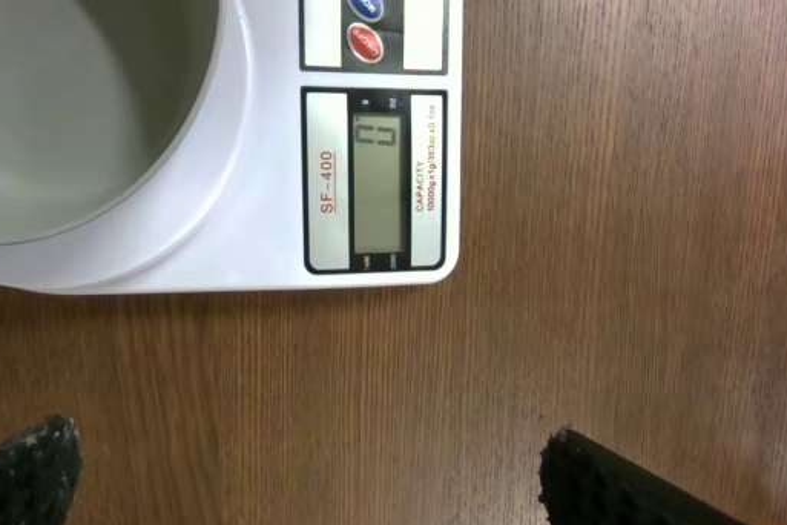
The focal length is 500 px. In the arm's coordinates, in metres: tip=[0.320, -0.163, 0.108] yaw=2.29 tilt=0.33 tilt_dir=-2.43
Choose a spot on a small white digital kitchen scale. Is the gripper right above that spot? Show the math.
Small white digital kitchen scale: at (296, 198)
Where the gripper would land: (317, 322)
Offset right in the image ≈ -0.009 m
Offset up in the image ≈ 0.052 m
Image right, in the arm's axes = (cos(yaw), sin(yaw)) = (cos(2.29), sin(2.29)) = (-0.659, 0.752)
Image up, in the arm's axes = (-sin(yaw), cos(yaw)) = (-0.752, -0.659)
Move = offset right × image right + offset up × image up = -0.009 × (-0.659, 0.752) + 0.052 × (-0.752, -0.659) = (-0.033, -0.041) m
Target = tip + move = (0.320, -0.163) + (-0.033, -0.041) = (0.287, -0.204) m
Length of the move = √((-0.033)² + (-0.041)²) = 0.053 m
Lined up (within 0.02 m)? 0.053 ≥ 0.02, so no
